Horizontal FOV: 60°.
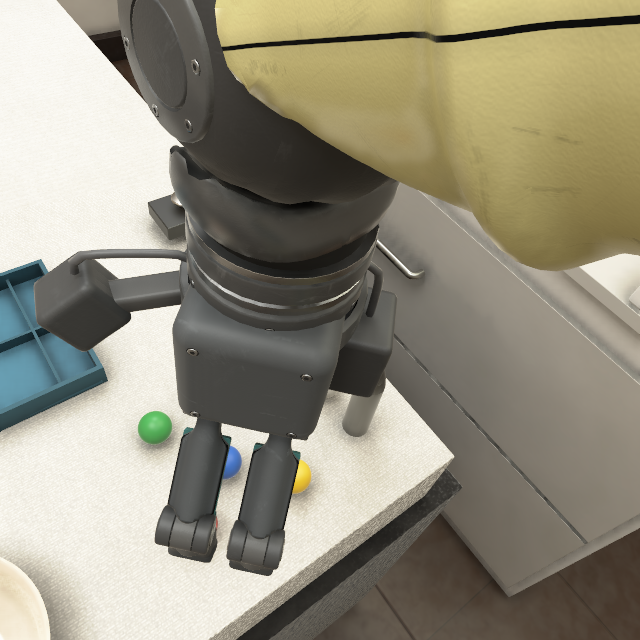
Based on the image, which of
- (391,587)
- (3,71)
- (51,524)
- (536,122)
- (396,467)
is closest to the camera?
(536,122)

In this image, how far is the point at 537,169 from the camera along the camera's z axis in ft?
0.22

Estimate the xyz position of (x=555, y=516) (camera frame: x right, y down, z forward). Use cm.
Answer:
(44.3, 37.0, 103.7)

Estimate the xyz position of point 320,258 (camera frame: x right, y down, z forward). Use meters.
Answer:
(0.000, -0.018, 0.162)

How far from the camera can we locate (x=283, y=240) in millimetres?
147

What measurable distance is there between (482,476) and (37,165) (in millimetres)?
1015

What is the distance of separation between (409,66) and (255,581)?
0.51 meters

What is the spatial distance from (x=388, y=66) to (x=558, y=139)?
0.03 m

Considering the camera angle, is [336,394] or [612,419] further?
[612,419]

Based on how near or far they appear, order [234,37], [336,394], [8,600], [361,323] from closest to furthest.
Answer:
1. [234,37]
2. [361,323]
3. [8,600]
4. [336,394]

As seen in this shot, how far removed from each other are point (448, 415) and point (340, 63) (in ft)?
3.83

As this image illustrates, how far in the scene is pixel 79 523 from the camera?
0.51m

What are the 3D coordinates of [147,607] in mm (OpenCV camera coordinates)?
(-149, 249, 477)

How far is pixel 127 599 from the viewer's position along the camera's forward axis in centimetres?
47.9

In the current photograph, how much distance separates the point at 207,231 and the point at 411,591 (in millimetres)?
1352

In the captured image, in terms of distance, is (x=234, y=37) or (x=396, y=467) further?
(x=396, y=467)

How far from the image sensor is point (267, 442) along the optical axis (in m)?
0.22

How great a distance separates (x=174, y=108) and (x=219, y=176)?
0.02m

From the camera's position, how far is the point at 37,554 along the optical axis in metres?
0.49

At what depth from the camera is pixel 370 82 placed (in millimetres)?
79

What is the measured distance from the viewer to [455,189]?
0.273 feet

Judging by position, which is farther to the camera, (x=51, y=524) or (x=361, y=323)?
(x=51, y=524)

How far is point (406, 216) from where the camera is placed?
1.03 m
